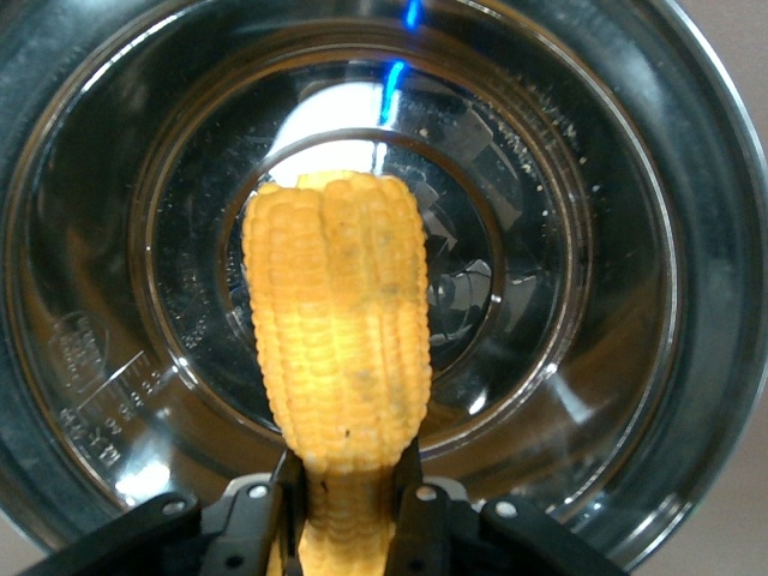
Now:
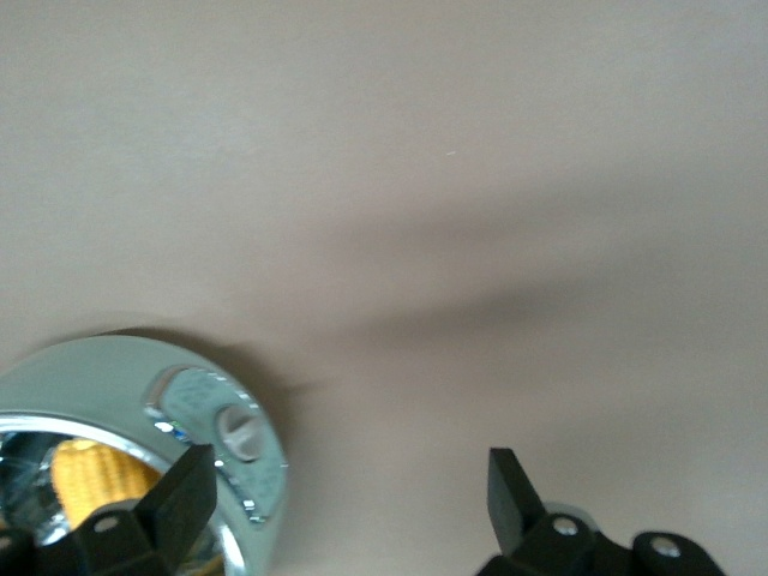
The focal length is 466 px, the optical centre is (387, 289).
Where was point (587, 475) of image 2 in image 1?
out of view
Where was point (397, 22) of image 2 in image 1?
out of view
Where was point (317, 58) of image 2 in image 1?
out of view
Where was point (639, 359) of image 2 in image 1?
out of view
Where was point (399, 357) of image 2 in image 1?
out of view
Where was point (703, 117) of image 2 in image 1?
out of view
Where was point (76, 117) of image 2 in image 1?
out of view
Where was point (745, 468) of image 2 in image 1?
out of view
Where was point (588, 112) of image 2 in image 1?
out of view
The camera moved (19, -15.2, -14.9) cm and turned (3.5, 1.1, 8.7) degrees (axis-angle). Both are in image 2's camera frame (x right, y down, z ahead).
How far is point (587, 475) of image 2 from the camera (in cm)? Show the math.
Match in image 1: out of view, so can't triangulate
Depth by eye ≈ 42.9 cm
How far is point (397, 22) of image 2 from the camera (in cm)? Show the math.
Match in image 1: out of view, so can't triangulate
Depth by eye ≈ 32.7 cm
